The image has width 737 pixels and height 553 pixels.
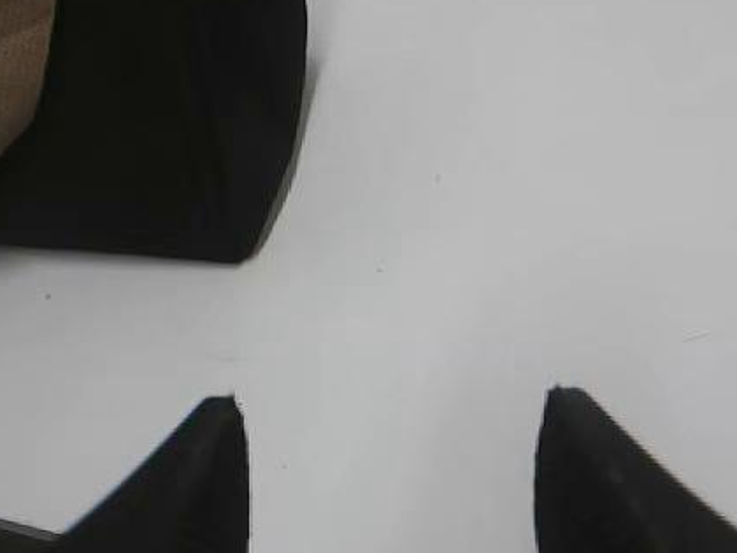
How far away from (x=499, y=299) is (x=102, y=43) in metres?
0.194

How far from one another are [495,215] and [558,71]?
10.8cm

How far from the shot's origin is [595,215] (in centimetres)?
41.1

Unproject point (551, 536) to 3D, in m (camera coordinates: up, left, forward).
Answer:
(-0.034, -0.024, 0.112)

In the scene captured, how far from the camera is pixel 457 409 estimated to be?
0.354 meters

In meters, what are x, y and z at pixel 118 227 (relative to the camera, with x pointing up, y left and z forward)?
(0.022, 0.110, 0.385)

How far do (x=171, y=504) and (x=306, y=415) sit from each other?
27.0 centimetres

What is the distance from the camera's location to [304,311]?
0.385 meters

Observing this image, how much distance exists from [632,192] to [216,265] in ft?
0.668

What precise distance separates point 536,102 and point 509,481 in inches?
8.38

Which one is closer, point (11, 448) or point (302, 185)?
point (11, 448)

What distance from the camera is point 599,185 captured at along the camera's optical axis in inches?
16.60

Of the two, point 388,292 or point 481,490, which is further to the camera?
point 388,292

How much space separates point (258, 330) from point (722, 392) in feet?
0.652

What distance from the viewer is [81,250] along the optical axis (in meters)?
0.399

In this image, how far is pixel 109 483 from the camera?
34.2 cm

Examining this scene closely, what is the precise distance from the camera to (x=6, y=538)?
339mm

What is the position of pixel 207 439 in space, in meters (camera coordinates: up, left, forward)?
(-0.019, 0.019, 0.102)

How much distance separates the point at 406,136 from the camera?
1.462ft

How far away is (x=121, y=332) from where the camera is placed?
38.2cm
